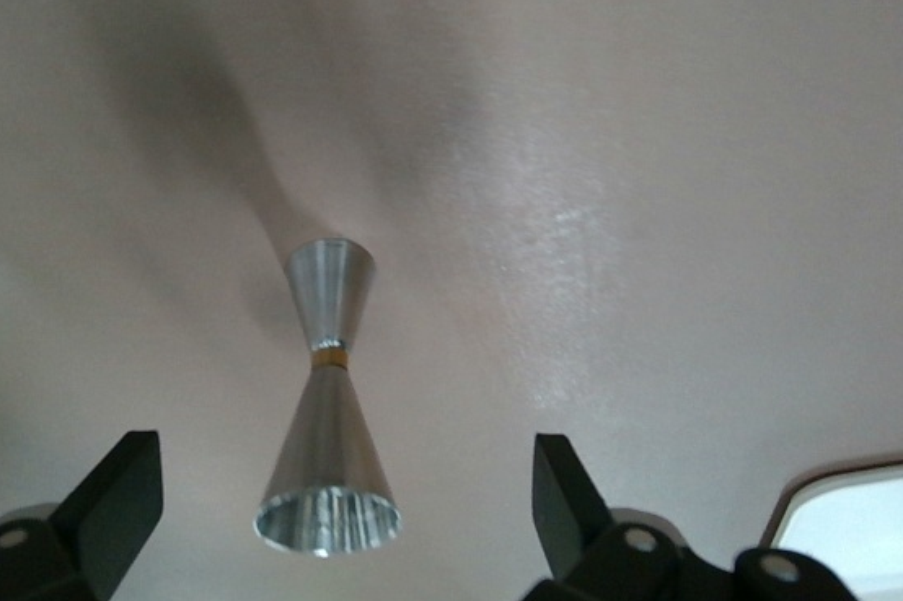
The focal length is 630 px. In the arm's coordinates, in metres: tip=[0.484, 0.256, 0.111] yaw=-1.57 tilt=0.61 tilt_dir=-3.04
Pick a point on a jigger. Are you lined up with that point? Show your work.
Jigger: pixel (328, 406)
Going straight down, the gripper lands at: (337, 194)
Error right in the image ~ -0.006 m
Error up in the image ~ -0.035 m
Image right, in the arm's axes = (cos(yaw), sin(yaw)) = (cos(-1.57), sin(-1.57)) = (0.001, -1.000)
Image up, in the arm's axes = (-sin(yaw), cos(yaw)) = (1.000, 0.001)
Move = error right * image right + error up * image up = -0.006 * (0.001, -1.000) + (-0.035) * (1.000, 0.001) = (-0.035, 0.006) m
Target = tip + move = (0.484, 0.256) + (-0.035, 0.006) = (0.449, 0.262) m
Length of the move = sqrt((-0.035)**2 + 0.006**2) = 0.036 m
Lined up (within 0.02 m)? 0.036 >= 0.02, so no
